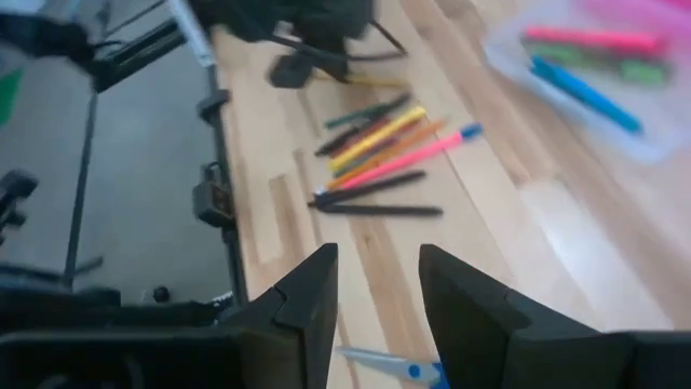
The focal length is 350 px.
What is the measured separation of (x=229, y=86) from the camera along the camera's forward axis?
1.922ft

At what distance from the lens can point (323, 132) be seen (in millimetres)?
474

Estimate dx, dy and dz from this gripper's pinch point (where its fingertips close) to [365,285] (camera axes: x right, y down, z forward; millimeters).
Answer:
(9, 74, 259)

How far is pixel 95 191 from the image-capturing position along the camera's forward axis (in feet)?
6.55

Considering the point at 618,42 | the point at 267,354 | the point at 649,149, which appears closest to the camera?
the point at 267,354

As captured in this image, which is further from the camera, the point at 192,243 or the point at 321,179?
the point at 192,243

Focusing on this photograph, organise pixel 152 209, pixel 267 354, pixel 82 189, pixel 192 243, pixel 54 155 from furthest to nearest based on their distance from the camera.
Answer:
pixel 54 155, pixel 82 189, pixel 152 209, pixel 192 243, pixel 267 354

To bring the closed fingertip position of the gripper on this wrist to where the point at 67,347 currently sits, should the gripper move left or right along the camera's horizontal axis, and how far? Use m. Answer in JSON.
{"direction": "left", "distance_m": 0.039}

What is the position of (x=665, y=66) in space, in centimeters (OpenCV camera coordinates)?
(31.9, -13.1, 34.8)

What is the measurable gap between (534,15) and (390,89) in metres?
0.20

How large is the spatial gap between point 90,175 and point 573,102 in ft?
8.10

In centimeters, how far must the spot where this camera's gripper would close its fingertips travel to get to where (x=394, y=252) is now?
26.9

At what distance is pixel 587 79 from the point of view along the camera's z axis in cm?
37.4

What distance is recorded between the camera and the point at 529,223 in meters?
0.34

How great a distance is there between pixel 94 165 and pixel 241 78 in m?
2.04

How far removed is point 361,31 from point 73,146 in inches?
103.29

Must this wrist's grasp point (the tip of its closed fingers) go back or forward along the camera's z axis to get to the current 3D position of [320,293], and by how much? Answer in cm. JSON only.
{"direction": "back", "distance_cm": 3.7}

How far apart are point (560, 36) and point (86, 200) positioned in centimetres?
236.3

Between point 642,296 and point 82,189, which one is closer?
point 642,296

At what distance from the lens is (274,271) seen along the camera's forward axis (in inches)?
16.19

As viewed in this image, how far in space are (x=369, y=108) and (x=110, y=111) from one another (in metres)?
2.48

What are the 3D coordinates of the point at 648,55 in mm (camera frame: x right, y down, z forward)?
(308, -145, 355)

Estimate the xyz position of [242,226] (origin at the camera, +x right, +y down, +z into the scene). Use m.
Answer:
(-0.136, 0.038, 0.455)

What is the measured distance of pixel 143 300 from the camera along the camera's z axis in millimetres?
1449

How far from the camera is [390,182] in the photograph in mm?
403

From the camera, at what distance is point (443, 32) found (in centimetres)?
47.3
